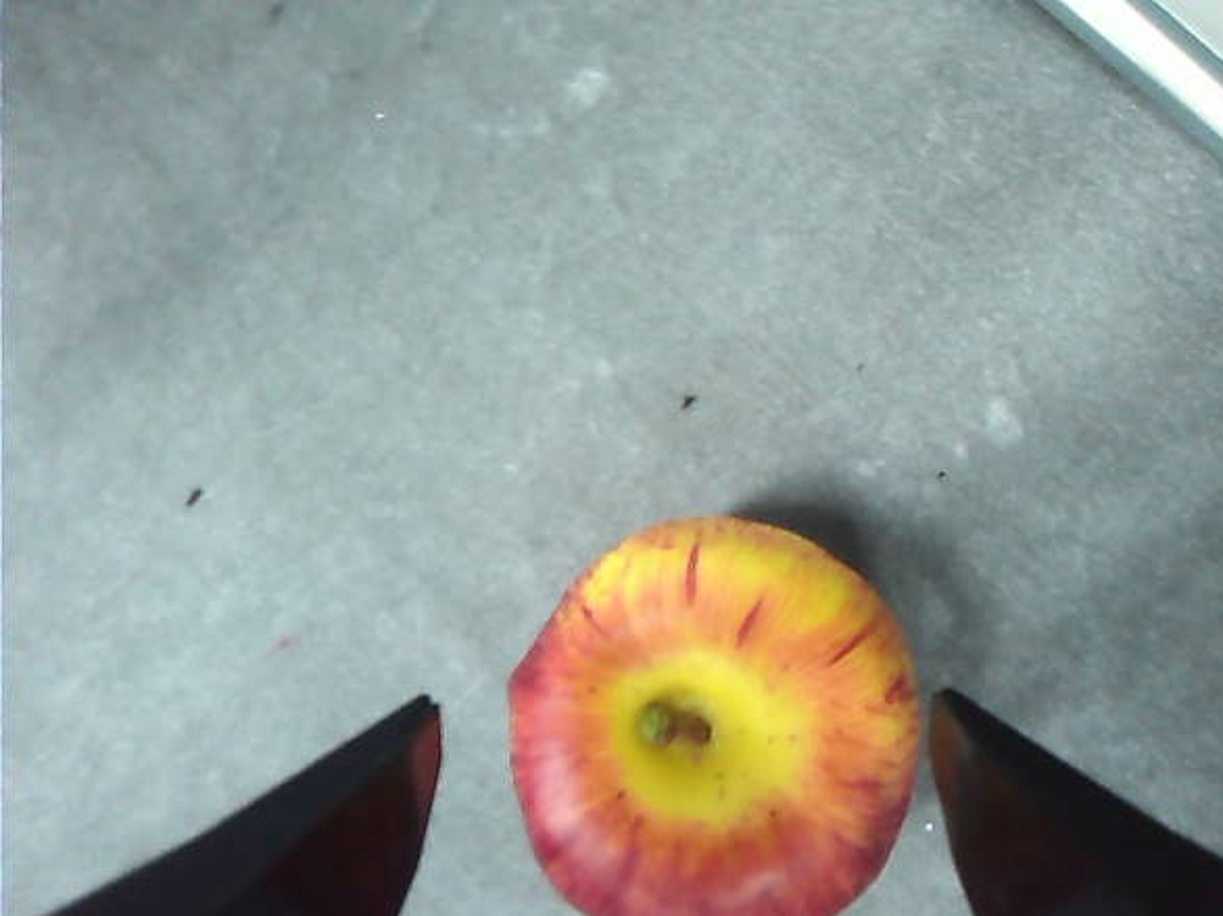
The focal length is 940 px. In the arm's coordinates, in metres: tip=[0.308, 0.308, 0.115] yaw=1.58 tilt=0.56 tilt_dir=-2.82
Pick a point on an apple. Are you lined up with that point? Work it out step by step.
Apple: pixel (714, 731)
Where the gripper would land: (715, 713)
Gap right in the image ≈ 0.000 m
Gap up in the image ≈ -0.003 m
Image right, in the arm's axes = (cos(yaw), sin(yaw)) = (cos(1.58), sin(1.58)) = (-0.009, 1.000)
Image up, in the arm's axes = (-sin(yaw), cos(yaw)) = (-1.000, -0.009)
Move = gap right * image right + gap up * image up = 0.000 * (-0.009, 1.000) + (-0.003) * (-1.000, -0.009) = (0.003, 0.000) m
New position = tip + move = (0.308, 0.308) + (0.003, 0.000) = (0.311, 0.308) m
Distance to move = sqrt(0.003^2 + 0.000^2) = 0.003 m
Lined up (within 0.02 m)? 0.003 < 0.02, so yes
